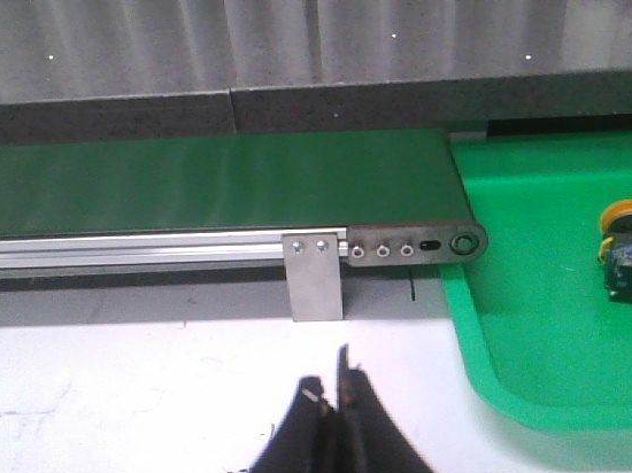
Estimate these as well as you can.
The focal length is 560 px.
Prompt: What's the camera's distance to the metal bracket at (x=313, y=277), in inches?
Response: approx. 13.8 inches

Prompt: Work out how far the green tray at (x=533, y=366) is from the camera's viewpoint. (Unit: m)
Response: approx. 0.325 meters

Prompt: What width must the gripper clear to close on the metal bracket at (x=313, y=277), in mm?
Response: approx. 34 millimeters

